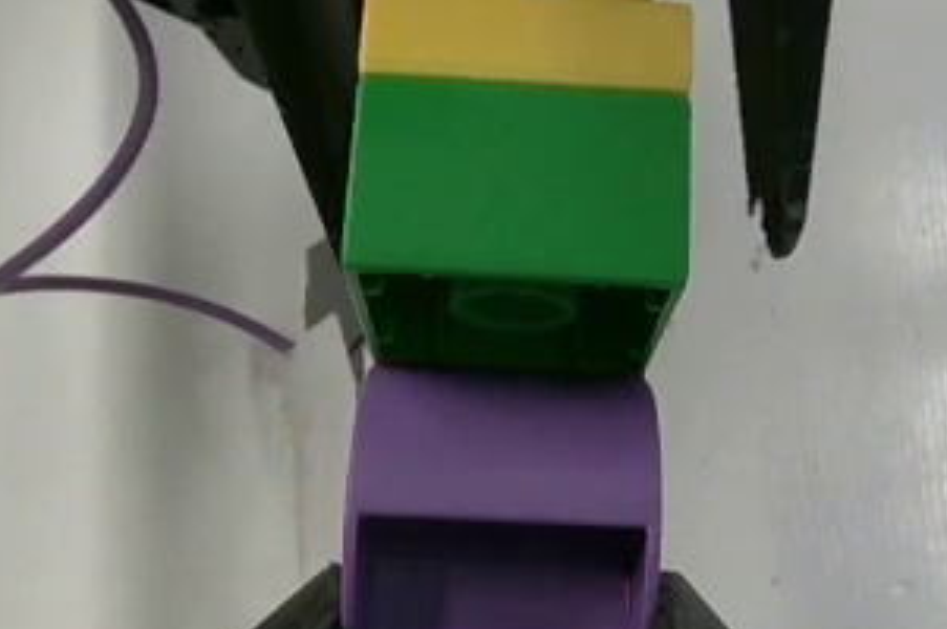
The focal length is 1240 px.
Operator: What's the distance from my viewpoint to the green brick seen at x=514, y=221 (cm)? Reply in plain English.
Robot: Around 11.2 cm.
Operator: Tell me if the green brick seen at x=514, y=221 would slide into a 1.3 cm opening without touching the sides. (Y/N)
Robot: N
